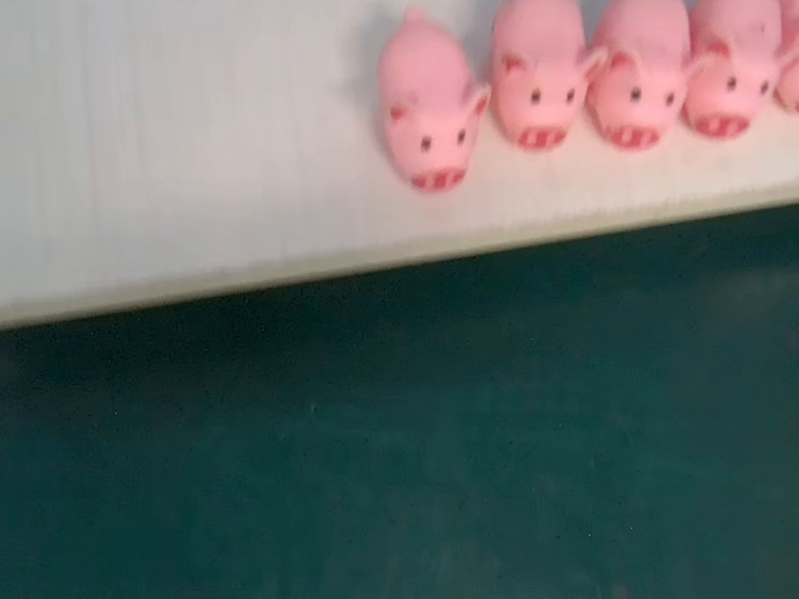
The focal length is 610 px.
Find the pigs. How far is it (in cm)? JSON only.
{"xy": [728, 54], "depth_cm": 20.0}
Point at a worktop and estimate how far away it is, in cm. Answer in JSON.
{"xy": [385, 509], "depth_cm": 25.1}
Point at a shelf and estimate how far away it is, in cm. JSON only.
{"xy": [101, 54], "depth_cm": 20.7}
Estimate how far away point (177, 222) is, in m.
0.199
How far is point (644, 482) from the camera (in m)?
0.260
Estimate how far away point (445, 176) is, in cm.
20.3
